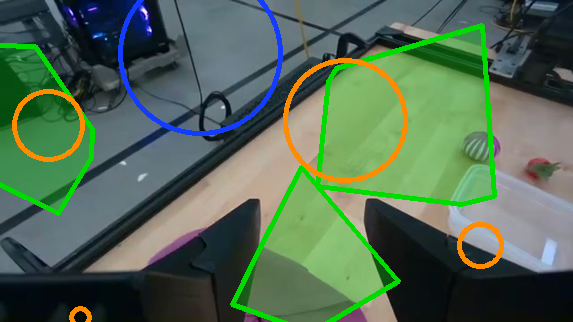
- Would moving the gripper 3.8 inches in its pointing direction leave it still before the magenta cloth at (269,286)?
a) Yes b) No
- a) Yes
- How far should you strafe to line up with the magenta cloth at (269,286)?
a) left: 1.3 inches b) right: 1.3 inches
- a) left: 1.3 inches
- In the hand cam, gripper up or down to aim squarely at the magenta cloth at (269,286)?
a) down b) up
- a) down
